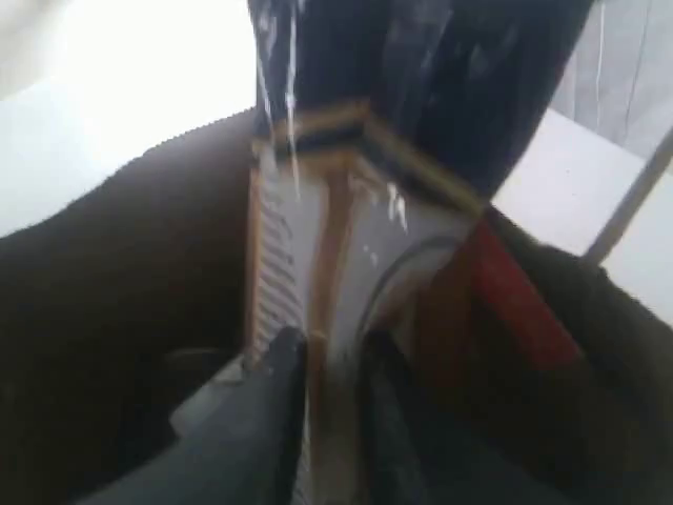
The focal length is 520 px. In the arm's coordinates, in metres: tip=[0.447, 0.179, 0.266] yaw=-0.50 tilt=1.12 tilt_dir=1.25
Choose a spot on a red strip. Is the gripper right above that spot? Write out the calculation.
Red strip: pixel (521, 300)
Where the gripper would land: (332, 368)
Error right in the image ≈ 0.045 m
Error up in the image ≈ 0.018 m
Image right, in the arm's axes = (cos(yaw), sin(yaw)) = (cos(-0.50), sin(-0.50)) = (0.878, -0.479)
Image up, in the arm's axes = (-sin(yaw), cos(yaw)) = (0.479, 0.878)
Move = error right * image right + error up * image up = 0.045 * (0.878, -0.479) + 0.018 * (0.479, 0.878) = (0.048, -0.006) m
Target = tip + move = (0.447, 0.179) + (0.048, -0.006) = (0.495, 0.173) m
Length of the move = sqrt(0.048^2 + (-0.006)^2) = 0.048 m
Lined up (within 0.02 m)? 0.048 >= 0.02, so no
